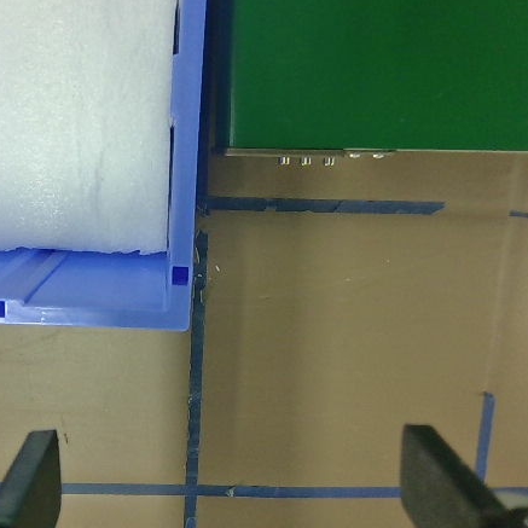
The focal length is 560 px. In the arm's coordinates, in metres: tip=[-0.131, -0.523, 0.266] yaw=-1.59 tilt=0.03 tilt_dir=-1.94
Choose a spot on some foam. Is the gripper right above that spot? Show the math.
Foam: at (46, 44)
Going straight down, the gripper lands at: (189, 271)
Offset right in the picture ≈ -0.093 m
Offset up in the picture ≈ 0.162 m
Picture right, in the arm's axes = (cos(yaw), sin(yaw)) = (cos(-1.59), sin(-1.59)) = (-0.019, -1.000)
Picture up, in the arm's axes = (-sin(yaw), cos(yaw)) = (1.000, -0.019)
Move = offset right × picture right + offset up × picture up = -0.093 × (-0.019, -1.000) + 0.162 × (1.000, -0.019) = (0.164, 0.090) m
New position = tip + move = (-0.131, -0.523) + (0.164, 0.090) = (0.033, -0.433) m
Distance to move = √(0.164² + 0.090²) = 0.187 m
Lined up (within 0.02 m)? 0.187 ≥ 0.02, so no
